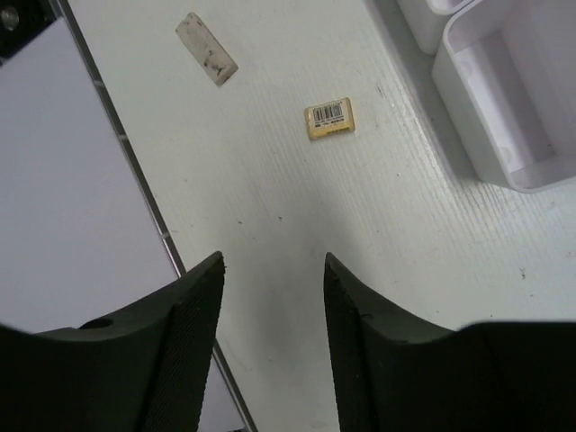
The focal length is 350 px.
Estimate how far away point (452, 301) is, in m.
0.26
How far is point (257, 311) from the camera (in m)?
0.30
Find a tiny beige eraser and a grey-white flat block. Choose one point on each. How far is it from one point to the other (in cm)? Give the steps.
Tiny beige eraser: pixel (329, 118), depth: about 24.9 cm
Grey-white flat block: pixel (206, 49), depth: about 26.9 cm
Offset in the image plane: about 11.0 cm
Depth offset = 26.9 - 24.9 = 2.0 cm
Straight-line distance = sqrt(offset in the image plane^2 + depth offset^2) = sqrt(11.0^2 + 2.0^2) = 11.2 cm
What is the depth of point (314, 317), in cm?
28.7
